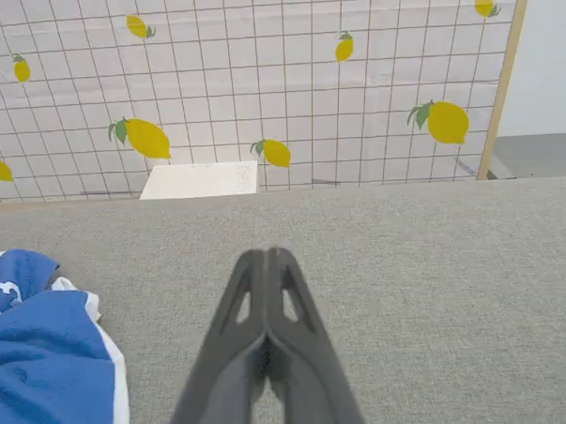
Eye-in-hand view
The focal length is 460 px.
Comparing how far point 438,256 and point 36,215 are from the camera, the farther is point 36,215.
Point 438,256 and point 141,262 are 21.4 cm apart.
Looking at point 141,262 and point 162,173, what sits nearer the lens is point 141,262.
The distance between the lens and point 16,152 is 89.2 cm.
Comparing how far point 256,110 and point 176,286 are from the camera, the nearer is point 176,286.
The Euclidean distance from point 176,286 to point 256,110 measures 61.1 cm.
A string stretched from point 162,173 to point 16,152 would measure 30.2 cm.
